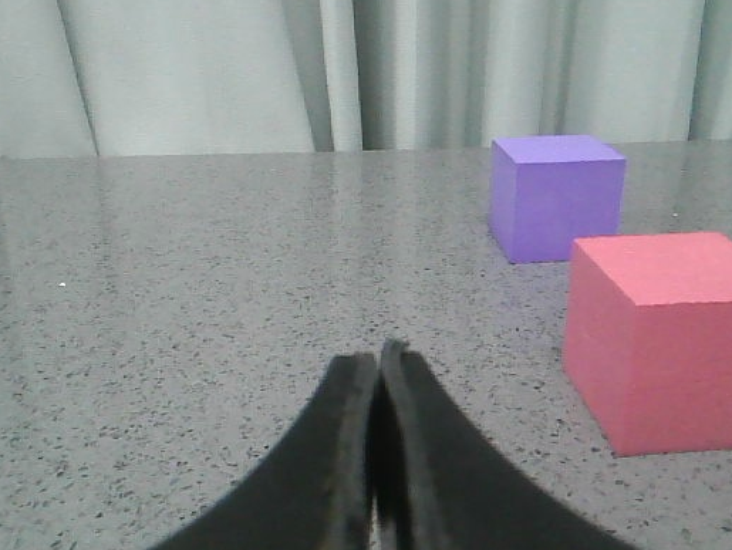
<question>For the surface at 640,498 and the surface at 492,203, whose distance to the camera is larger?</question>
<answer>the surface at 492,203</answer>
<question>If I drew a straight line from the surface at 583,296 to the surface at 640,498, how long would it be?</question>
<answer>Somewhere around 7.5 centimeters.</answer>
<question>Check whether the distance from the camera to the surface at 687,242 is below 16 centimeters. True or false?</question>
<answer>false</answer>
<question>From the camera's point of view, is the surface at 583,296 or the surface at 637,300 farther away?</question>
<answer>I think the surface at 583,296.</answer>
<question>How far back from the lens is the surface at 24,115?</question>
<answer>The depth is 61.5 centimeters.</answer>
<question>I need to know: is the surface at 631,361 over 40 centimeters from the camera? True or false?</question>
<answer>false</answer>
